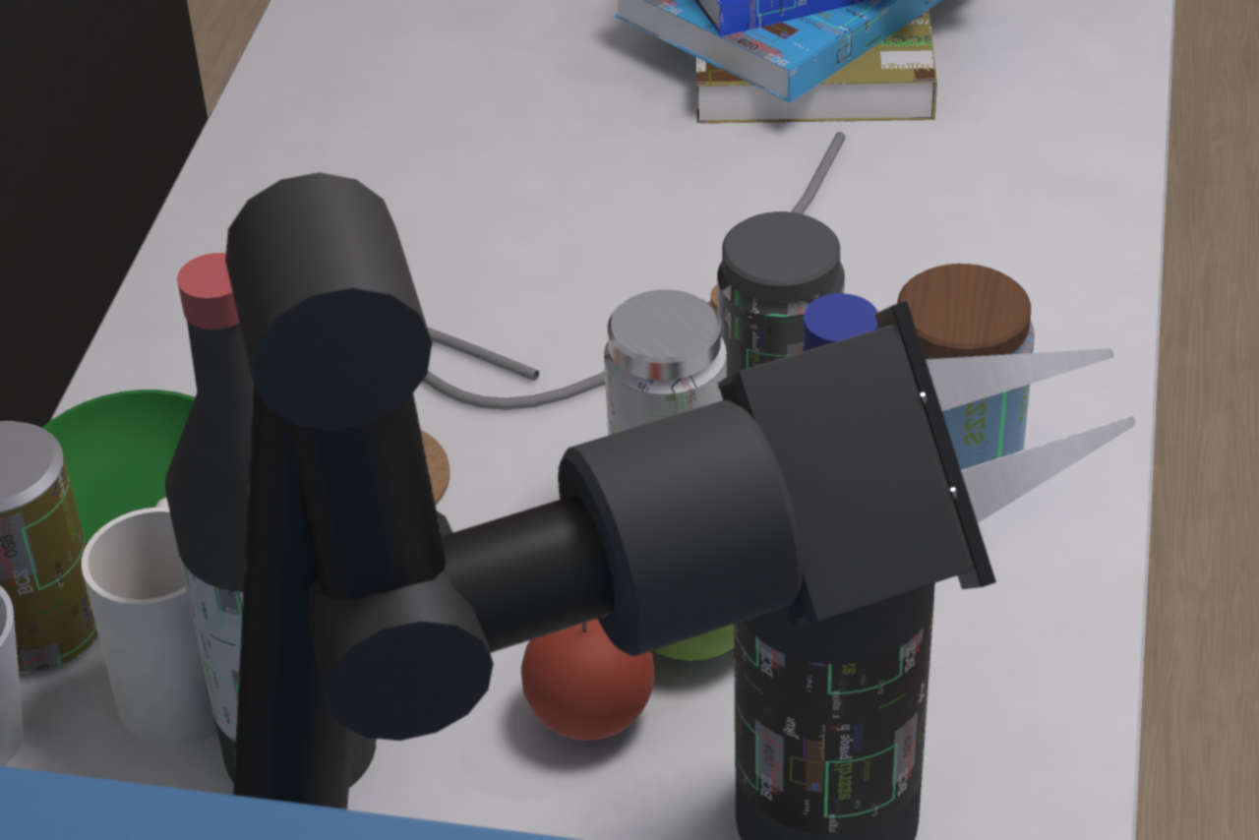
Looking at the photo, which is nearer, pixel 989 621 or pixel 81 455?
pixel 989 621

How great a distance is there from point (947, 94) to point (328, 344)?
97.0cm

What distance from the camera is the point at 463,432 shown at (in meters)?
1.427

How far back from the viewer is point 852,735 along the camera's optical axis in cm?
111.0

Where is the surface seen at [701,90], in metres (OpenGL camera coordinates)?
(0.046, 0.212, -1.624)

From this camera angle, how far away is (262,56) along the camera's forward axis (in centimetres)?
171.4

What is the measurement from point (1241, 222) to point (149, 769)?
6.288 feet

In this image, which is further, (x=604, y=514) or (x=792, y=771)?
(x=792, y=771)

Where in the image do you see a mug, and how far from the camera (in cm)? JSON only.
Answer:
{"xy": [148, 629], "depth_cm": 120.5}

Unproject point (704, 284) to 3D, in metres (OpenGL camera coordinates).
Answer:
(0.045, 0.081, -1.517)

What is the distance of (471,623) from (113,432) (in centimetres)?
65.5

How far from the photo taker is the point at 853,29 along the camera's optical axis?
1617 mm

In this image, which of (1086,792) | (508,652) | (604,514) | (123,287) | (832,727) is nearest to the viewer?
(604,514)

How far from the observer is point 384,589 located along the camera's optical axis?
2.627ft

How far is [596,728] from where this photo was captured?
4.023ft

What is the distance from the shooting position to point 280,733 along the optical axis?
870mm

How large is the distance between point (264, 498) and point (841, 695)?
0.364 meters

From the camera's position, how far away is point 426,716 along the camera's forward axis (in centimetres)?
82.1
